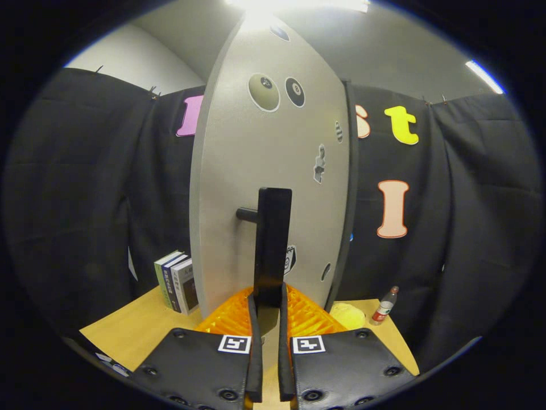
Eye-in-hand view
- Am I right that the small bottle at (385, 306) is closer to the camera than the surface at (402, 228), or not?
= Yes.
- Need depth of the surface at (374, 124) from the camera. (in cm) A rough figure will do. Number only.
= 42
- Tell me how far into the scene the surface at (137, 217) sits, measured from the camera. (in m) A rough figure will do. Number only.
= 0.65
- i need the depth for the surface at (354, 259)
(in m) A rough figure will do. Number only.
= 0.46
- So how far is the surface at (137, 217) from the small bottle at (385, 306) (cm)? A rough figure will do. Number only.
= 92
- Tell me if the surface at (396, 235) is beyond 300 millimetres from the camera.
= Yes.
